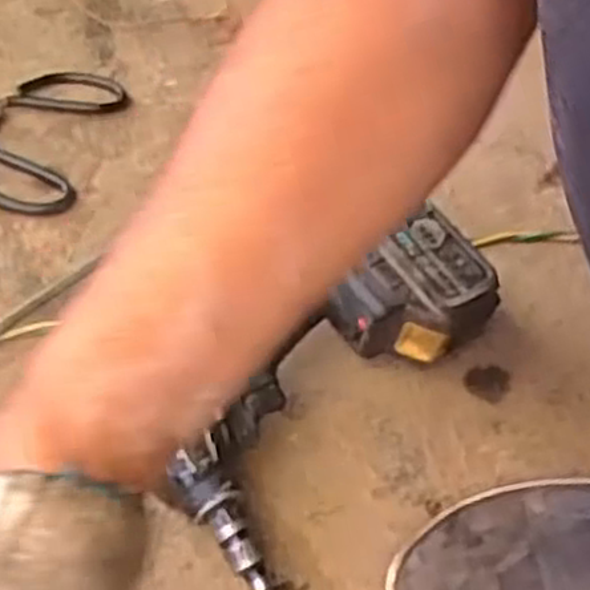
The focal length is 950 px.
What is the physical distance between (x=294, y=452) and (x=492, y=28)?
315mm

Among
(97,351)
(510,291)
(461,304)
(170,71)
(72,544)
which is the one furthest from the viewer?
(170,71)

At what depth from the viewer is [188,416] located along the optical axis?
31.4cm

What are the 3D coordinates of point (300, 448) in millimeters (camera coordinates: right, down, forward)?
(3, 94, 586)

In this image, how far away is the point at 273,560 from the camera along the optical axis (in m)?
0.538

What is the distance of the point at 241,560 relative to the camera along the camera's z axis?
50.4 cm

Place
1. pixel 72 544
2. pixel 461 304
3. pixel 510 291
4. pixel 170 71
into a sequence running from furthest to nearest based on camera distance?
pixel 170 71, pixel 510 291, pixel 461 304, pixel 72 544

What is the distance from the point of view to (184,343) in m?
0.305

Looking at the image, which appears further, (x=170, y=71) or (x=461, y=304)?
(x=170, y=71)

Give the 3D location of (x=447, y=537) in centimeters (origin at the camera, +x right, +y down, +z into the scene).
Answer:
(8.2, 13.1, 52.6)

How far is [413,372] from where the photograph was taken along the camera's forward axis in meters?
0.630

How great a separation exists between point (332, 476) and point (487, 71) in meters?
0.297

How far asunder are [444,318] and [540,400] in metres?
0.104

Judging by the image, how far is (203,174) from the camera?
1.023ft

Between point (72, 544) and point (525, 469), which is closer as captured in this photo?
point (72, 544)

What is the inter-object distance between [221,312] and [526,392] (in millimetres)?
380

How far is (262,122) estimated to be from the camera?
1.026 feet

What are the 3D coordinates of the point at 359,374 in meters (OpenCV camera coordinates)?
(0.042, 0.051, 0.622)

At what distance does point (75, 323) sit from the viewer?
29.6cm

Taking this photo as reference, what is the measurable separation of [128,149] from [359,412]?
0.289 metres

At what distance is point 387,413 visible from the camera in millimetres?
610

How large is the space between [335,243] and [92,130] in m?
0.459

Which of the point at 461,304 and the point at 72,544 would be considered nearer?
the point at 72,544
